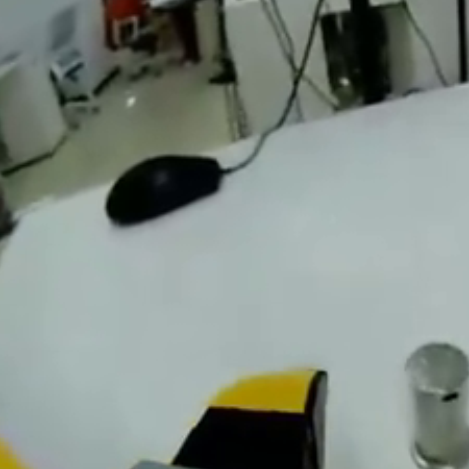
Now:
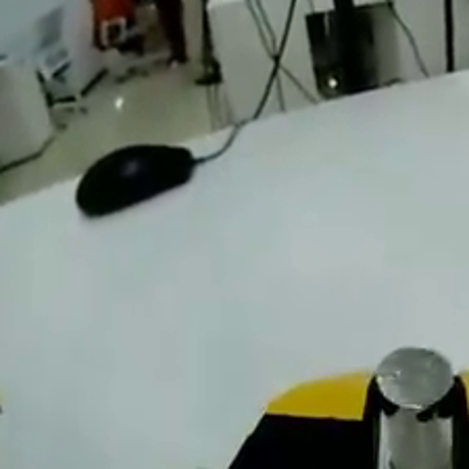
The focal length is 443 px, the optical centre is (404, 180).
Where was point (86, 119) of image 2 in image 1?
[98, 118]
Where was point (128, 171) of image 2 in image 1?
[158, 182]
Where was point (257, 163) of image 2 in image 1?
[282, 172]
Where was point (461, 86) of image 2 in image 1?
out of view
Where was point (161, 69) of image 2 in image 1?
[174, 68]
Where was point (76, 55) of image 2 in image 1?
[88, 54]
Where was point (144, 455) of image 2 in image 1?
hidden
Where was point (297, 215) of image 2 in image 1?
[324, 224]
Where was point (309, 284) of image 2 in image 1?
[338, 290]
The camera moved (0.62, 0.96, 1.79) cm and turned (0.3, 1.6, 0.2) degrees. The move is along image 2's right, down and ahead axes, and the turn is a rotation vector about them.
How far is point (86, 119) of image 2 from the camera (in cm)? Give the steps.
Same point in image 1: (98, 118)
Lens distortion: too large to triangulate
Estimated depth ≈ 287.6 cm
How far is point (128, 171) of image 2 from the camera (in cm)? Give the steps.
Same point in image 1: (158, 182)
Lens distortion: too large to triangulate
Estimated depth ≈ 30.2 cm
